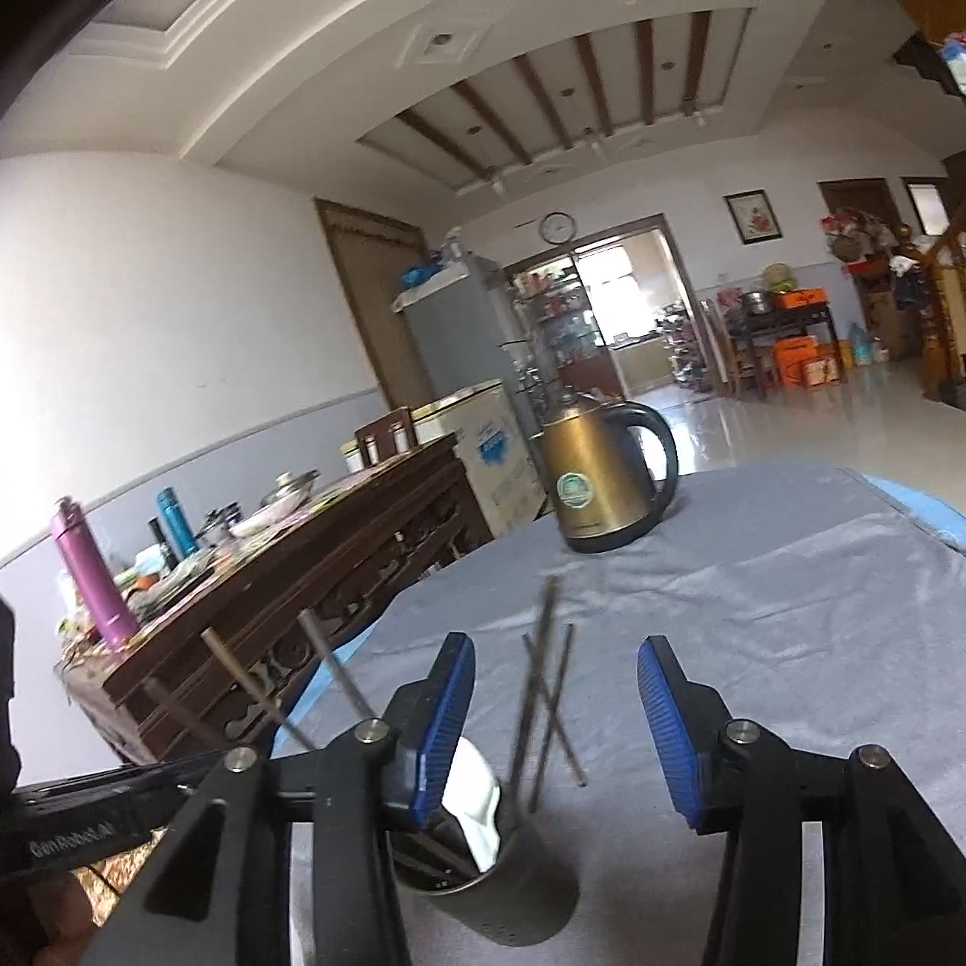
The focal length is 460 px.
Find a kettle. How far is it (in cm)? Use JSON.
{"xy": [603, 491], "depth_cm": 63.0}
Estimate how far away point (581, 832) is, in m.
0.259
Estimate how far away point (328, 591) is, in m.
0.659
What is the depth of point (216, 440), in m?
1.418
